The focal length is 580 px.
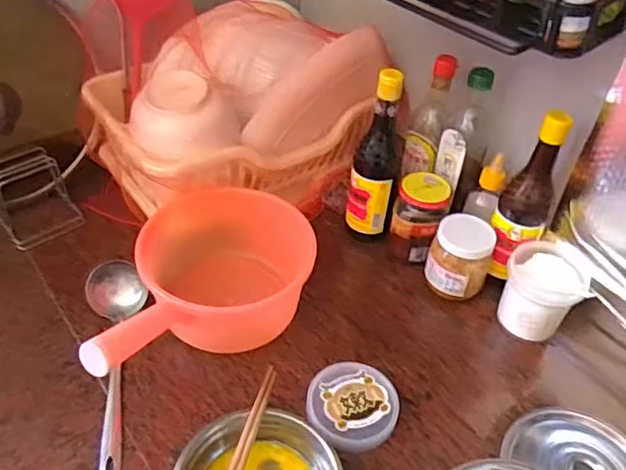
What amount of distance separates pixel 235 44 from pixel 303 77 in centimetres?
14.0

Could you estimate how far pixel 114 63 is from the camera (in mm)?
877

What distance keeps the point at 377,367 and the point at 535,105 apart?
1.269 feet

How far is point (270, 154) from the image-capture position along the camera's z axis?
803 mm

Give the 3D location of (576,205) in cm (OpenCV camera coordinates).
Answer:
(34.8, -3.9, 76.4)

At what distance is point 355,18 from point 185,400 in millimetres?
688

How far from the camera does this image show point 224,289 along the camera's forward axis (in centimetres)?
74.6

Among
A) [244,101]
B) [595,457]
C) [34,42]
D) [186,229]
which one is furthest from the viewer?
[34,42]

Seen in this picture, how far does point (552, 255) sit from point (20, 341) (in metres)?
0.681

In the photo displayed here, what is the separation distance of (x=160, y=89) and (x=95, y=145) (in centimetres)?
21.4

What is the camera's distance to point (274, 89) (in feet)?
2.481

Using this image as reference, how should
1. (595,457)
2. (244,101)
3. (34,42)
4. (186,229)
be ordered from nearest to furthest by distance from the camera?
(595,457), (186,229), (244,101), (34,42)

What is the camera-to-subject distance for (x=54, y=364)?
68.4 centimetres

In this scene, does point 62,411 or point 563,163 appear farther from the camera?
point 563,163

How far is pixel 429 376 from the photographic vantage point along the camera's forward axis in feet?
2.311

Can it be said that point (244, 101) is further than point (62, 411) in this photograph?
Yes

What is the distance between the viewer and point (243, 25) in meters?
0.851

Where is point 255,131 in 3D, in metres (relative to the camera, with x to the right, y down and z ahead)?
(-0.077, -0.139, 0.782)

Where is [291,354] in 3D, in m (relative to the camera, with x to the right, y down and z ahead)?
(-0.027, 0.148, 0.716)

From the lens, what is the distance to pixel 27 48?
39.80 inches

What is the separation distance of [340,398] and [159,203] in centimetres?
37.3

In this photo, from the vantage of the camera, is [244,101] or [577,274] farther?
[244,101]

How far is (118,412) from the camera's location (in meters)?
0.646
